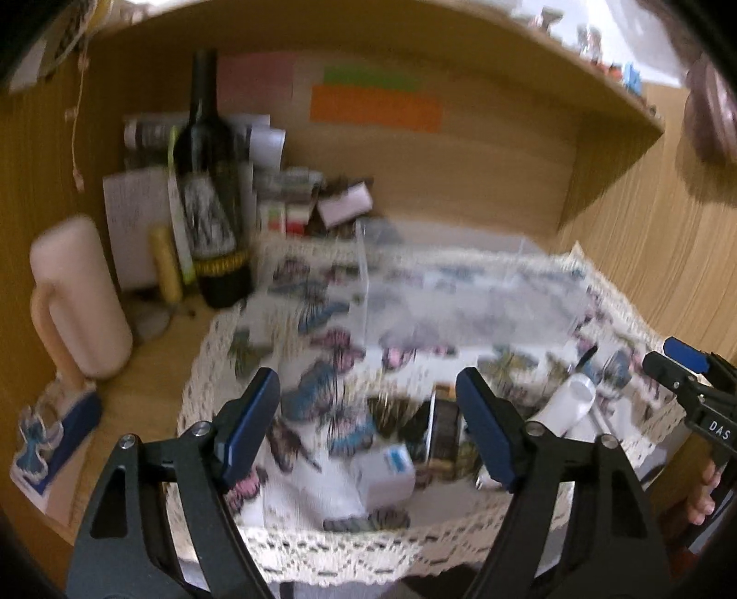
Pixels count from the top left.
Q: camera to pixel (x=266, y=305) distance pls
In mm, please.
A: 299 mm
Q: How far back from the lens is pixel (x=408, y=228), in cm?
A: 36 cm
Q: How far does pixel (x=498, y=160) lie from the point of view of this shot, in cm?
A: 43 cm
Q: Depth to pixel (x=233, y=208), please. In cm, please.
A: 26 cm
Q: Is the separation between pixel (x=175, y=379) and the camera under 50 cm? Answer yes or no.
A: Yes
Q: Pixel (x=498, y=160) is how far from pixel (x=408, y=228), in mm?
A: 248 mm
